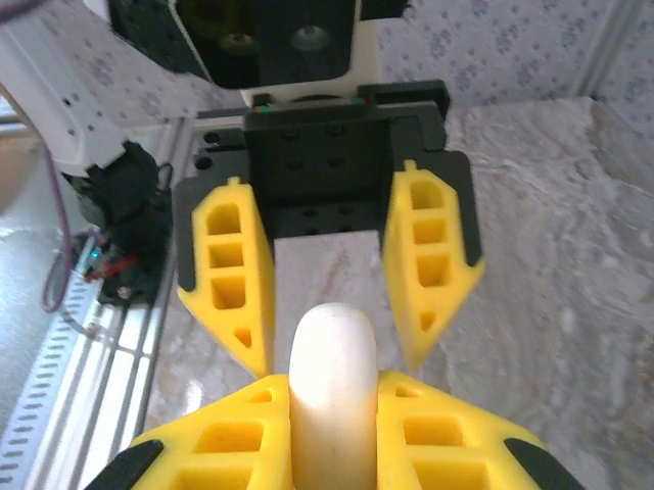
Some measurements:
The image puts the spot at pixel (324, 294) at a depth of 47 cm.
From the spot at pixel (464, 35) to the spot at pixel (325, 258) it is 46 cm.
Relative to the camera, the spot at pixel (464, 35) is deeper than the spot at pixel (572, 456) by 31 cm.
